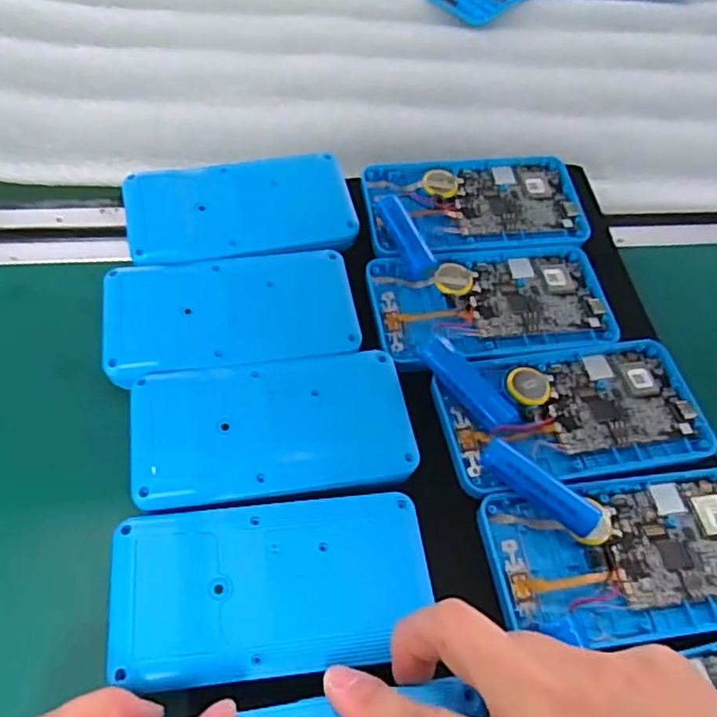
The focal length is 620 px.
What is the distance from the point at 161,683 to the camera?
0.21 m

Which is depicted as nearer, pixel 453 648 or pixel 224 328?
pixel 453 648

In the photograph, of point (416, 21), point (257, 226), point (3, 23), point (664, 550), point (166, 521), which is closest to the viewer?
point (166, 521)

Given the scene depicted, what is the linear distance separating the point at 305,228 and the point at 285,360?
0.08 metres

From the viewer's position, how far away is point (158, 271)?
299mm

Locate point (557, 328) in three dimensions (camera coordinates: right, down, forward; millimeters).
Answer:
(100, -16, 325)

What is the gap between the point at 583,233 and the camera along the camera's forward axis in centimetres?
35.4

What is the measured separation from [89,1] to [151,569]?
41.6 centimetres

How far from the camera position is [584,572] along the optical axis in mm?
266

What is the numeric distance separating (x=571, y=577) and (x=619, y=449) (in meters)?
0.06

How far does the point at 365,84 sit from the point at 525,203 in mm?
151

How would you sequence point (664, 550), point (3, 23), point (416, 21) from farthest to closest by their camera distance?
point (416, 21)
point (3, 23)
point (664, 550)

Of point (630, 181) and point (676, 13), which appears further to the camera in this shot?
point (676, 13)

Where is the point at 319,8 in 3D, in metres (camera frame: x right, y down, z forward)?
(-0.030, -0.267, 0.463)

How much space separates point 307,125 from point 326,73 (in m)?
0.06

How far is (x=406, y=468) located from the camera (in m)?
0.27

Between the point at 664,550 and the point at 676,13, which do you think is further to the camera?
the point at 676,13

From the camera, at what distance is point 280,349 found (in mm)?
289

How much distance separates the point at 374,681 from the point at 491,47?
1.418 feet

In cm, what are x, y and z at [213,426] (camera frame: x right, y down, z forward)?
(-6.3, 2.9, 26.6)

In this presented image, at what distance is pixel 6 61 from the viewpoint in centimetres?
38.5

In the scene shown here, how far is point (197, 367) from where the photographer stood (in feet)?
0.91

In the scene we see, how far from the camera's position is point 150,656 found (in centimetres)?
21.8
